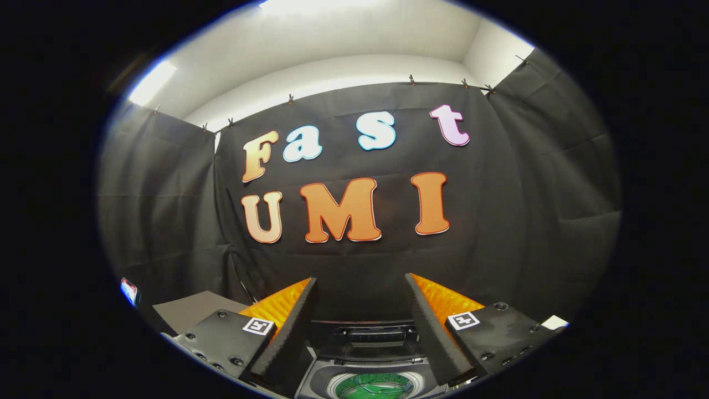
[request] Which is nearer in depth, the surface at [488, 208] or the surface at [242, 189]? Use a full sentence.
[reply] Looking at the surface at [488, 208] and the surface at [242, 189], the camera sits closer to the surface at [488, 208].
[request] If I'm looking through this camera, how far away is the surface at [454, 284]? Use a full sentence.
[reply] Along the camera's viewing axis, the surface at [454, 284] is 78.7 cm out.
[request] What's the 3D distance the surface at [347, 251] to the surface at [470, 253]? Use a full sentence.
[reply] The vector from the surface at [347, 251] to the surface at [470, 253] has a length of 63.9 cm.
